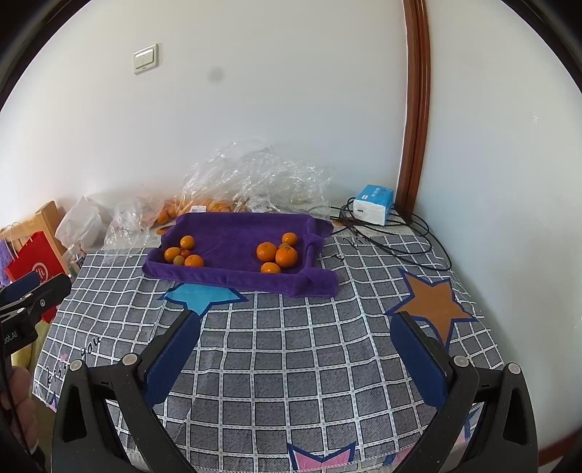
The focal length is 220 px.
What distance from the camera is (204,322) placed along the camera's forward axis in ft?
1.062

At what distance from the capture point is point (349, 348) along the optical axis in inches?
11.18

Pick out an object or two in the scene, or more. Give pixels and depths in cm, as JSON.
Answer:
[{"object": "orange star", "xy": [431, 304], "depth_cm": 33.7}]

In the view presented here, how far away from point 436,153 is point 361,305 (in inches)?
19.18

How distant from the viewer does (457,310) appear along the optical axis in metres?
0.319

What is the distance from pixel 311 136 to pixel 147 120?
511 mm

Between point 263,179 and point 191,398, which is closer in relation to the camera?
point 191,398

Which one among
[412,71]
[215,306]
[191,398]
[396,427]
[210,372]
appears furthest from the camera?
[412,71]

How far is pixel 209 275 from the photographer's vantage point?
0.376 metres

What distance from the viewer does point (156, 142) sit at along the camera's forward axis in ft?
1.760

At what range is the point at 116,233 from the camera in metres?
0.464

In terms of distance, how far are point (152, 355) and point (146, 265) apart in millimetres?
433

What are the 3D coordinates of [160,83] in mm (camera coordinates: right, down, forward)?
(-393, -478, 431)

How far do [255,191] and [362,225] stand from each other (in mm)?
296

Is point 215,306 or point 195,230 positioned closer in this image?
point 215,306

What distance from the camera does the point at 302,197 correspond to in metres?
0.603

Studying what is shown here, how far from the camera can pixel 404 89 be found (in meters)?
0.494

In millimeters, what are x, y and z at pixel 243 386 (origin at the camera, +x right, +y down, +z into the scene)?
(-66, 177, 242)
